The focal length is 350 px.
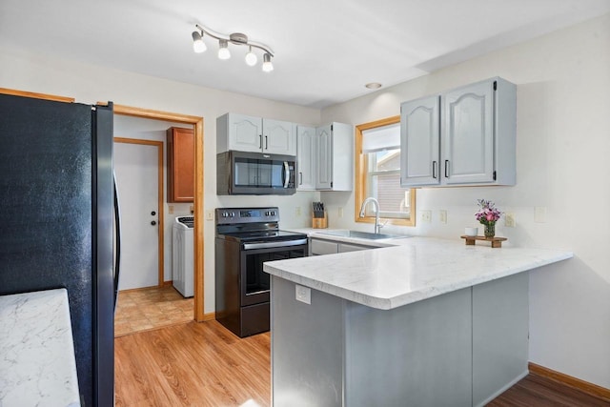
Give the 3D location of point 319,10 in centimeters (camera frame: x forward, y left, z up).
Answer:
(207, -9, 114)

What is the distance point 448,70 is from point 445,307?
2096mm

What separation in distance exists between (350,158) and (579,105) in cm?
210

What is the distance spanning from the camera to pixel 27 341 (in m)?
0.82

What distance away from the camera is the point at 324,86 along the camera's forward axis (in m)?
3.50

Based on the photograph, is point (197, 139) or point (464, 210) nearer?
point (464, 210)

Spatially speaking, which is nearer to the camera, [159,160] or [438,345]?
[438,345]

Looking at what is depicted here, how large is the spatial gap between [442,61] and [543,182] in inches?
48.3

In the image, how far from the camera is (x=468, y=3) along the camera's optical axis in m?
2.01

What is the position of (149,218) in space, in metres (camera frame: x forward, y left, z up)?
(4.76, 2.11, -0.21)

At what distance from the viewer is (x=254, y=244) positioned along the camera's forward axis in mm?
3166

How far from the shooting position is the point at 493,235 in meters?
2.49

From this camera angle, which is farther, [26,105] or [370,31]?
[370,31]

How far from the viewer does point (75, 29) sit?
2.32 m

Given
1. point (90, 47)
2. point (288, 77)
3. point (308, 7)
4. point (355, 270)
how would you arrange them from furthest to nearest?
point (288, 77) > point (90, 47) > point (308, 7) > point (355, 270)

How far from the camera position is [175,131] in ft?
15.1

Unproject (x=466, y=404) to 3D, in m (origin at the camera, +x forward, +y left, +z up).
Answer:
(1.95, -0.90, -1.12)

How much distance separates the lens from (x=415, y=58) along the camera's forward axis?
281 centimetres

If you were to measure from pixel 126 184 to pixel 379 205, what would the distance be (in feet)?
10.7

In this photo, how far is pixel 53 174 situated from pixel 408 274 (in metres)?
1.49

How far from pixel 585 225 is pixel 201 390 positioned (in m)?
2.67

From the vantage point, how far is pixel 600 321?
2.19m

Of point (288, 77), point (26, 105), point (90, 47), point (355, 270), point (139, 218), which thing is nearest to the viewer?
point (26, 105)
